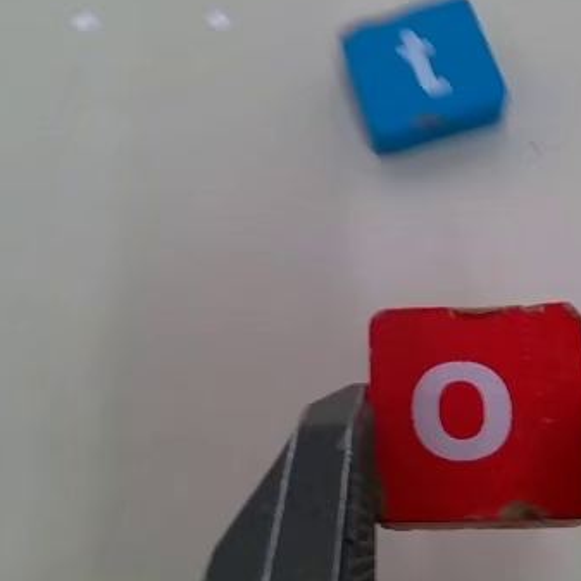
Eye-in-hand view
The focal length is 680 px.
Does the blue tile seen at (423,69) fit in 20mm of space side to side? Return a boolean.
False

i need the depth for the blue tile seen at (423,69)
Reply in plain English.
The blue tile seen at (423,69) sits about 154mm away.

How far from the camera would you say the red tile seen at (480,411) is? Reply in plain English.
Its depth is about 95mm.

